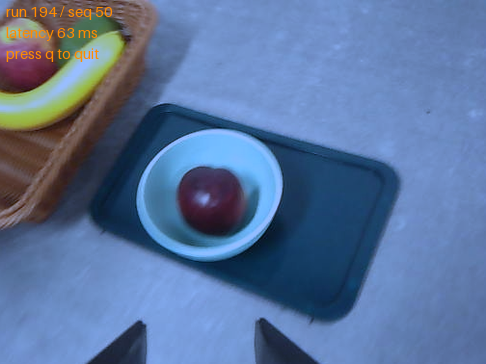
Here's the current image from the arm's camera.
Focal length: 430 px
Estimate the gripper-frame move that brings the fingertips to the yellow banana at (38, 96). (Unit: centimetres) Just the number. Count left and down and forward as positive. [16.6, -3.7, 36.8]
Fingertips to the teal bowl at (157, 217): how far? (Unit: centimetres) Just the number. 25.7
